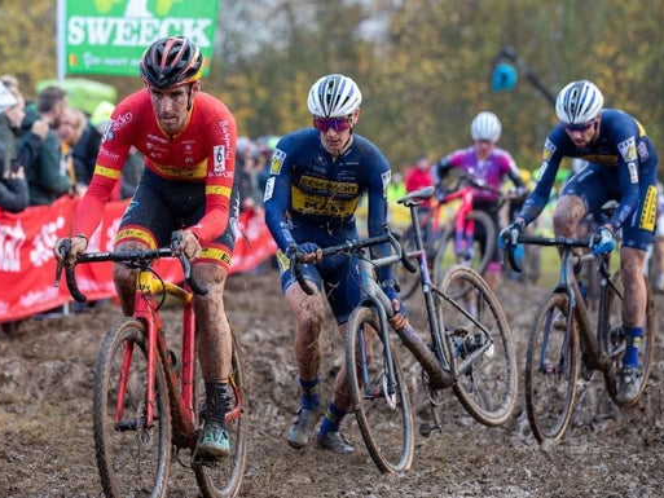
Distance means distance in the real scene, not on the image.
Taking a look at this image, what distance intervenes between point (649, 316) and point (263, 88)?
37.3 meters

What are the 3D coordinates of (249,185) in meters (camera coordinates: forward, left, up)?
(19.35, 1.29, 0.98)

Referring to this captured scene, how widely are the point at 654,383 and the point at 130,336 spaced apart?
5066mm

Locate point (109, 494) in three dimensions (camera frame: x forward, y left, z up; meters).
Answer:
(5.52, 0.99, -1.09)

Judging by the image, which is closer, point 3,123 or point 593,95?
point 593,95

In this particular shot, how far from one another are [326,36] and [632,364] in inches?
1626

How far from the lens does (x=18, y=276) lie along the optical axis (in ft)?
37.5

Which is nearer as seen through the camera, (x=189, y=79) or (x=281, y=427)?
(x=189, y=79)

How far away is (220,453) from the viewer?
6.12 m

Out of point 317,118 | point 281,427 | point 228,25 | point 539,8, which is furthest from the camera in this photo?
point 228,25

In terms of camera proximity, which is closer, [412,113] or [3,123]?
[3,123]

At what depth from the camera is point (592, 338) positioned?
864 centimetres

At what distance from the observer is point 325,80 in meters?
7.47

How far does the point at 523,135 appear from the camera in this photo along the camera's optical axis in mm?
38866

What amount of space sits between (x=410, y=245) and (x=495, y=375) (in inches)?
240

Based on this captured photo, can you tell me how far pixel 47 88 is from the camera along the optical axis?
509 inches

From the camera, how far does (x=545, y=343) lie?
328 inches

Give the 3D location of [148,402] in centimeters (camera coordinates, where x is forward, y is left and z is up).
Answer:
(579, 85, -71)

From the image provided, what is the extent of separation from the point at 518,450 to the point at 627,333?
153 cm

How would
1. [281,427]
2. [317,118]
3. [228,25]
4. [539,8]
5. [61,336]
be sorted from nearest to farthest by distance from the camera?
[317,118] → [281,427] → [61,336] → [539,8] → [228,25]

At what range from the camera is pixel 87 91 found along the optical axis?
777 inches

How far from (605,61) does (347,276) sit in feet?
103

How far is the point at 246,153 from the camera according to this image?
20.0 metres
